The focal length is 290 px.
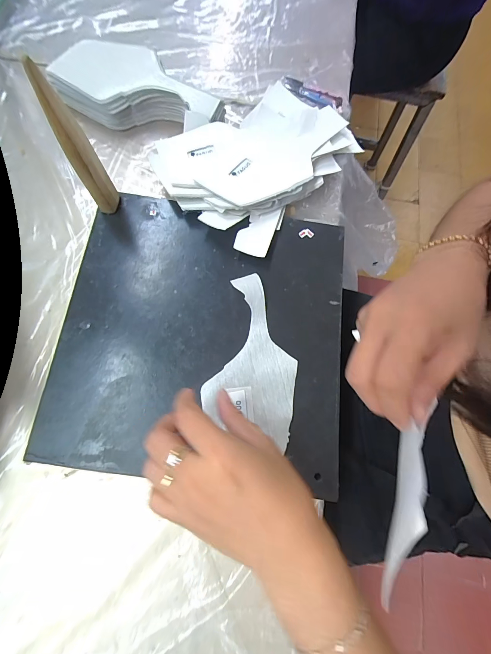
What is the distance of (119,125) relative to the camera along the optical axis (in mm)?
389

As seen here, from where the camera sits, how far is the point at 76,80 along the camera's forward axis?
1.182 ft

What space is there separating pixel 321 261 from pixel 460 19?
0.707 metres

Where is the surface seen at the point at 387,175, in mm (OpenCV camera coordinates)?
(498, -531, 1002)

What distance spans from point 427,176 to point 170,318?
1509 millimetres

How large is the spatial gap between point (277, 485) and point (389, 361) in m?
0.101

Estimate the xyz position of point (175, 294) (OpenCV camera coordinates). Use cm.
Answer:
(-7.8, -3.6, 31.8)

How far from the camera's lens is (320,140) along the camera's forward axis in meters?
0.401

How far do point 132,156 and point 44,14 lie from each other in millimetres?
296

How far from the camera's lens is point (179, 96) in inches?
14.57

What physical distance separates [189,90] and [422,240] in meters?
1.238

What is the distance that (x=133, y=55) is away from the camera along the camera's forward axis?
0.370 metres

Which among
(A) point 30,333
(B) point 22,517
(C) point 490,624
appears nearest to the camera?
(B) point 22,517

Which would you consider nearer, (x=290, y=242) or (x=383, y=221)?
(x=290, y=242)

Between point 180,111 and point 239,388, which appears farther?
point 180,111

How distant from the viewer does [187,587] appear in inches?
10.38

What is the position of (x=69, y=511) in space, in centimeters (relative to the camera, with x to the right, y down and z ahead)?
(-16.9, 17.8, 27.6)

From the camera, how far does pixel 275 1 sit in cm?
48.9

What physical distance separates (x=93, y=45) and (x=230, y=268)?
365mm

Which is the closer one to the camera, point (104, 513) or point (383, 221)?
point (104, 513)

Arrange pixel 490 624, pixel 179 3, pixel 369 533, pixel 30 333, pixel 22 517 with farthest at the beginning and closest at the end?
pixel 490 624
pixel 179 3
pixel 369 533
pixel 30 333
pixel 22 517

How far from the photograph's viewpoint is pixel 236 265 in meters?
0.335

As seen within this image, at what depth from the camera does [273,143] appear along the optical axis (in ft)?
1.315
